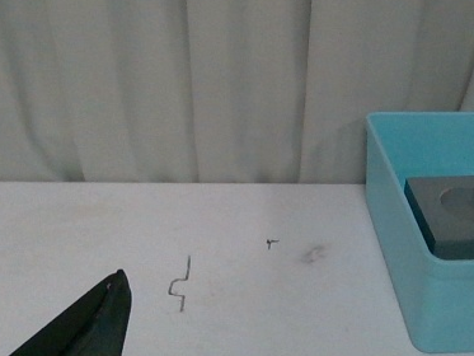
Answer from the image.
Tell me the horizontal and vertical moves to align the end effector with the blue box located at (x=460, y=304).
Answer:
11.9 cm right, 19.1 cm down
How much reach is still needed along the approach axis to get level with the blue box?
Answer:
18.5 cm
